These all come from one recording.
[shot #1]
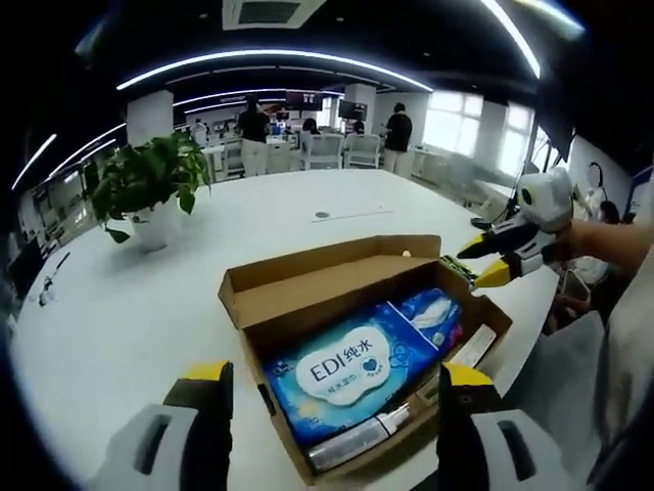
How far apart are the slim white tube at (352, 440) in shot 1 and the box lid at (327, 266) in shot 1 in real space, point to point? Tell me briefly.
roughly 11.3 inches
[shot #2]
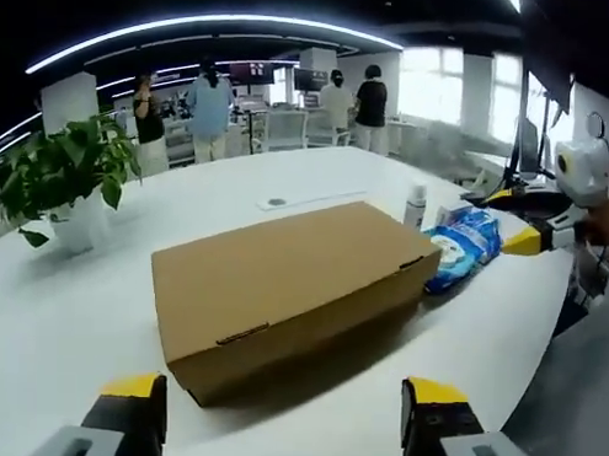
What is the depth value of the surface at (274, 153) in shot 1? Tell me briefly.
101.2 inches from the camera.
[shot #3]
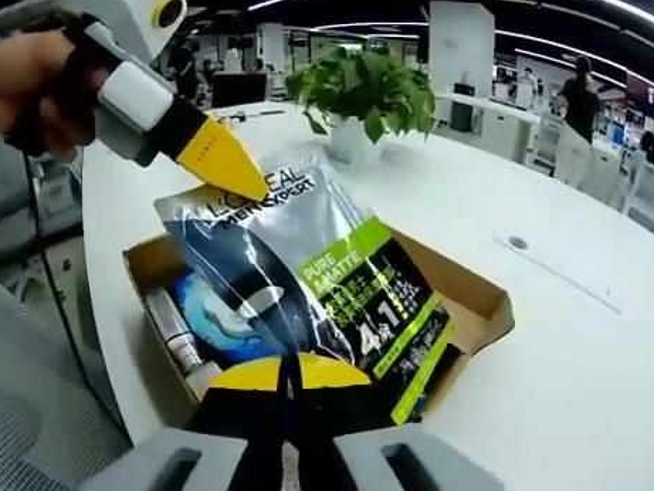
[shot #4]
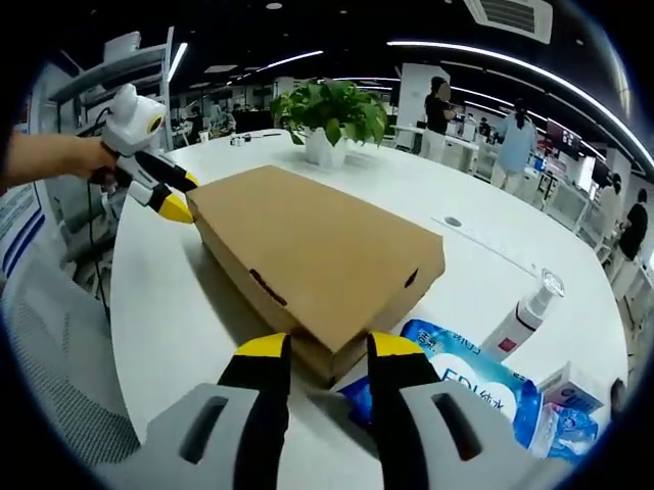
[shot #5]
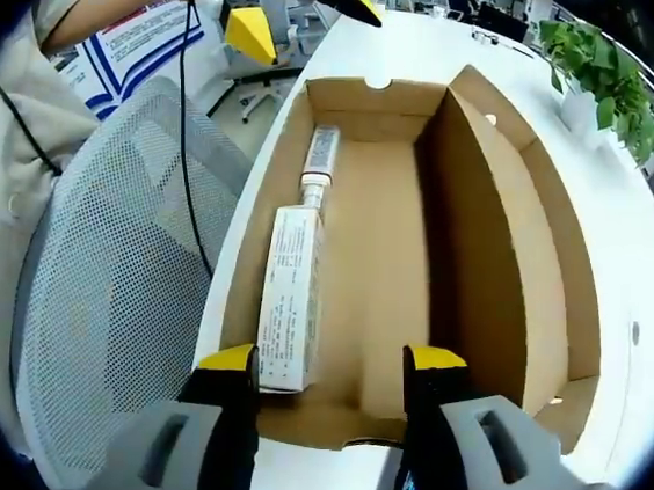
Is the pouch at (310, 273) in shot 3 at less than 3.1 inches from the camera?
no
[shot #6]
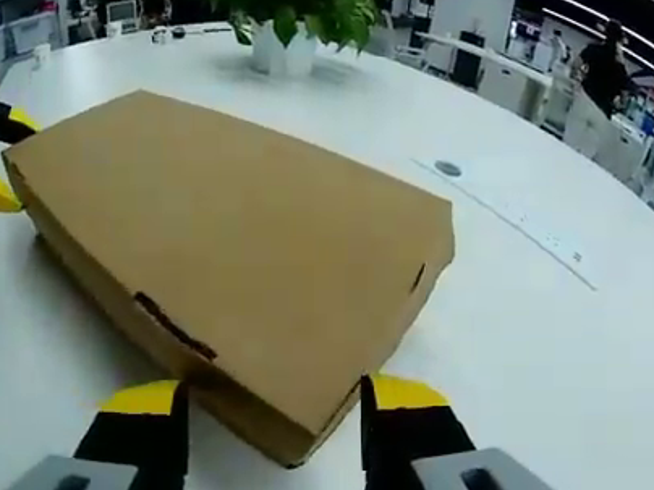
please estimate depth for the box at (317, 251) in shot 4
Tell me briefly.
6.4 inches, roughly.
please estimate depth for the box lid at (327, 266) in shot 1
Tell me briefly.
Depth: 15.3 inches.
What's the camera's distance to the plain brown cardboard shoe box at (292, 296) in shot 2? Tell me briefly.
The plain brown cardboard shoe box at (292, 296) in shot 2 sits about 8.2 inches away.
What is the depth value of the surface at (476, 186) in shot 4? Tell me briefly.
Maybe 25.8 inches.
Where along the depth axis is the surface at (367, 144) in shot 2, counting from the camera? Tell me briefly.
I'd say 138.6 inches.
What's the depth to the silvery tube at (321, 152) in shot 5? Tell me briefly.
It's 9.3 inches away.
